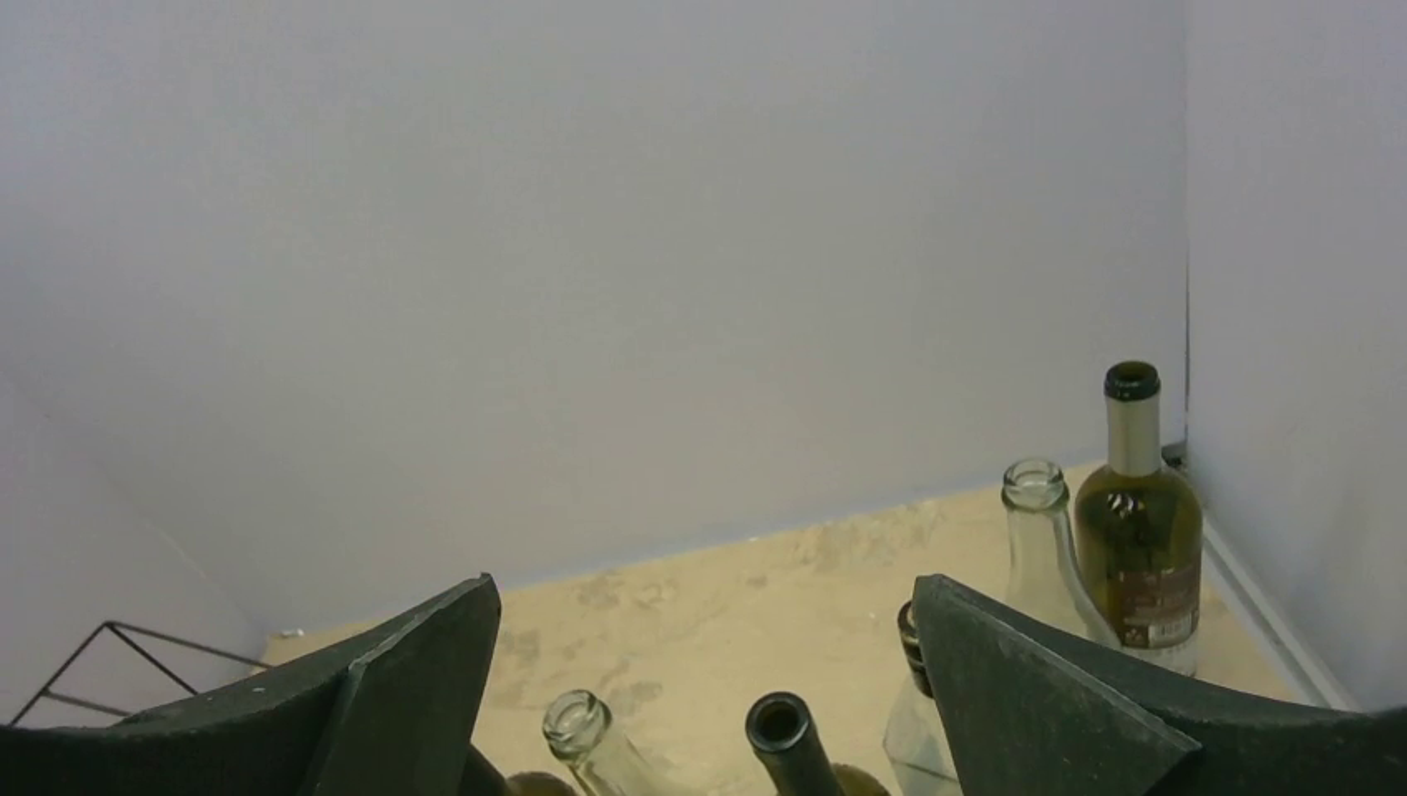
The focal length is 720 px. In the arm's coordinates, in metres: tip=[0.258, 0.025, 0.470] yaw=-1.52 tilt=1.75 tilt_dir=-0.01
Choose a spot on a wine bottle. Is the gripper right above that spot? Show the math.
Wine bottle: at (778, 728)
Where the gripper would land: below the image
Error right in the image ≈ -0.030 m
Error up in the image ≈ 0.089 m
Image right, in the arm's axes = (cos(yaw), sin(yaw)) = (cos(-1.52), sin(-1.52)) = (0.051, -0.999)
Image up, in the arm's axes = (-sin(yaw), cos(yaw)) = (0.999, 0.051)
Move = error right × image right + error up × image up = -0.030 × (0.051, -0.999) + 0.089 × (0.999, 0.051) = (0.087, 0.035) m
New position = tip + move = (0.258, 0.025) + (0.087, 0.035) = (0.345, 0.060) m
Distance to move = √(0.087² + 0.035²) = 0.094 m
Lined up (within 0.02 m)? 0.094 ≥ 0.02, so no
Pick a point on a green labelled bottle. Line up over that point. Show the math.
Green labelled bottle: at (1135, 501)
Where the gripper would land: below the image
Error right in the image ≈ 0.193 m
Error up in the image ≈ 0.243 m
Image right, in the arm's axes = (cos(yaw), sin(yaw)) = (cos(-1.52), sin(-1.52)) = (0.051, -0.999)
Image up, in the arm's axes = (-sin(yaw), cos(yaw)) = (0.999, 0.051)
Move = error right × image right + error up × image up = 0.193 × (0.051, -0.999) + 0.243 × (0.999, 0.051) = (0.253, -0.180) m
New position = tip + move = (0.258, 0.025) + (0.253, -0.180) = (0.511, -0.155) m
Distance to move = √(0.253² + (-0.180)²) = 0.310 m
Already lined up (within 0.02 m)? 0.310 ≥ 0.02, so no
